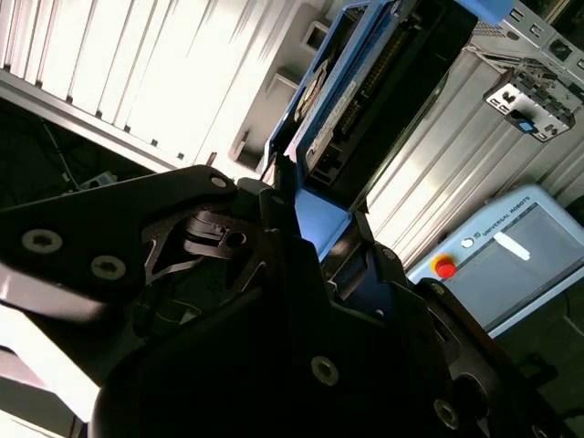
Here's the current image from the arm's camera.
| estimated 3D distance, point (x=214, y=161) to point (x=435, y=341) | 0.468 meters |
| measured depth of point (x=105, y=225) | 0.075 meters |
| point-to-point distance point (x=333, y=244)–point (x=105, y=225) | 0.084 meters |
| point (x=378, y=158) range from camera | 0.130 meters |
